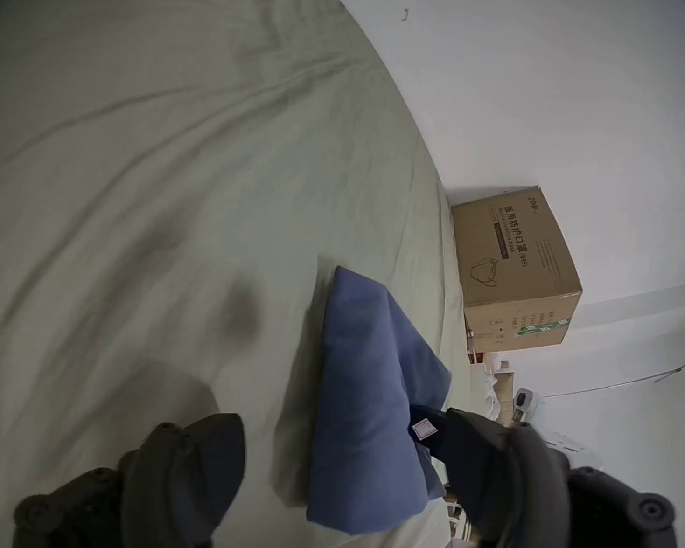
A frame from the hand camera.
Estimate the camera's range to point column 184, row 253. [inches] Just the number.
4.3
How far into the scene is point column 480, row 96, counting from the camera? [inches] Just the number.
31.6
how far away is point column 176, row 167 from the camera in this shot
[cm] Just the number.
11.2
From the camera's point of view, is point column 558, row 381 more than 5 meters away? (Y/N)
N.
